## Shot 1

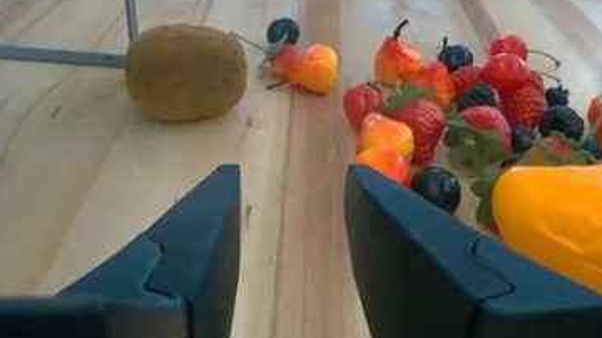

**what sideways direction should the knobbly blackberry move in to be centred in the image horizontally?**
left

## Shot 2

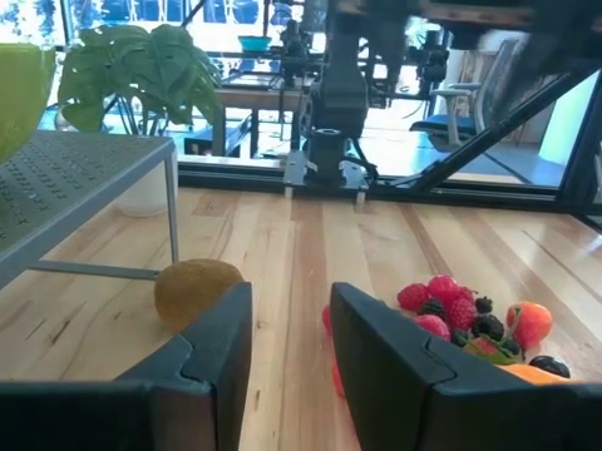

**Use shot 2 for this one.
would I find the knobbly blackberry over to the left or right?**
right

